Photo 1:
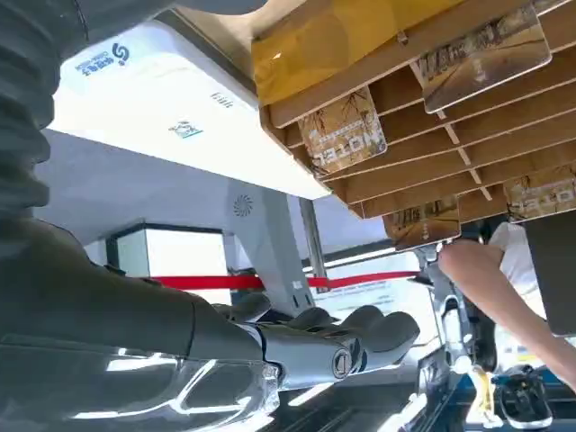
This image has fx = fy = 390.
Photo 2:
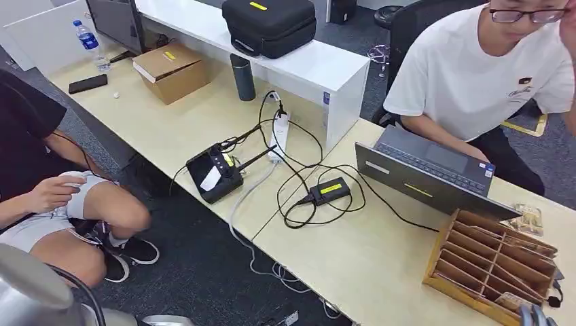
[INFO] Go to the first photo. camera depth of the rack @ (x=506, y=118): 23.6cm.
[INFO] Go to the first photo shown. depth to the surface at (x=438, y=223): 30.1cm.
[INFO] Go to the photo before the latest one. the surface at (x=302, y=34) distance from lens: 24.8cm.
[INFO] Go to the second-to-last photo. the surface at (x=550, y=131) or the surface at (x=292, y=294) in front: The surface at (x=550, y=131).
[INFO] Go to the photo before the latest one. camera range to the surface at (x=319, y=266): 203.8cm.
